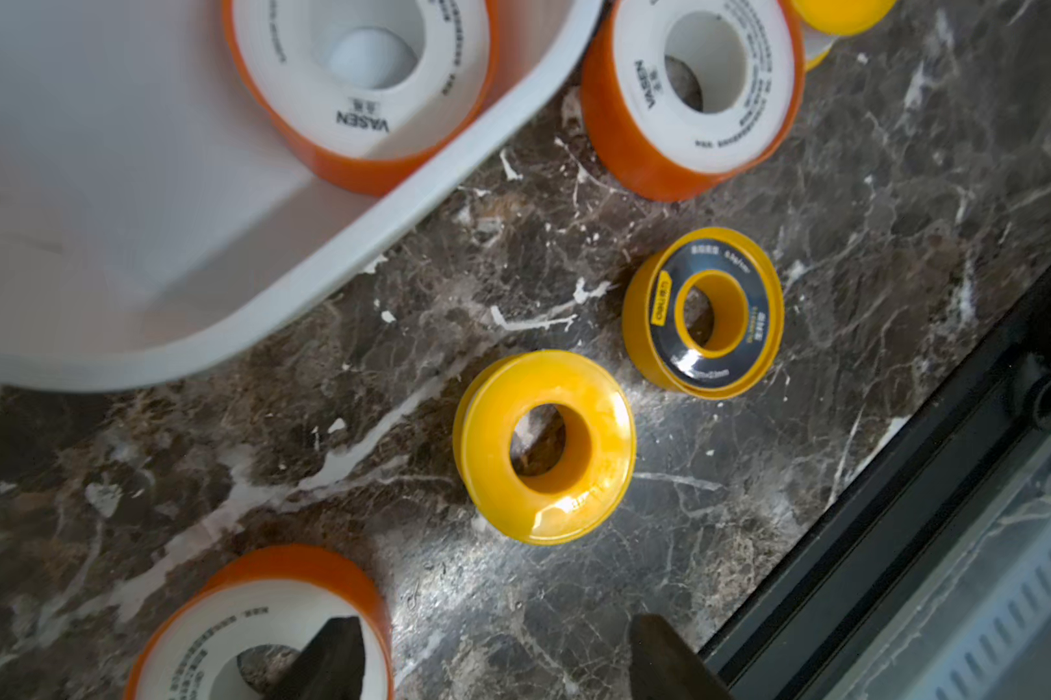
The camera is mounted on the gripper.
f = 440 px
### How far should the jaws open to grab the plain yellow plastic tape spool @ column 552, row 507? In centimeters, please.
approx. 5.9 cm

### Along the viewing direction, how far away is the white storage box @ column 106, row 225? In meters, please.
approx. 0.129 m

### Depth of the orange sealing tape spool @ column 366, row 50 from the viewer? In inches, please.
approx. 5.5 in

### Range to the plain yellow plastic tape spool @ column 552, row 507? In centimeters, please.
approx. 14.0 cm

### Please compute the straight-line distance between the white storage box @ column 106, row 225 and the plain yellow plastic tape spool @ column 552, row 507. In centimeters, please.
approx. 15.6 cm

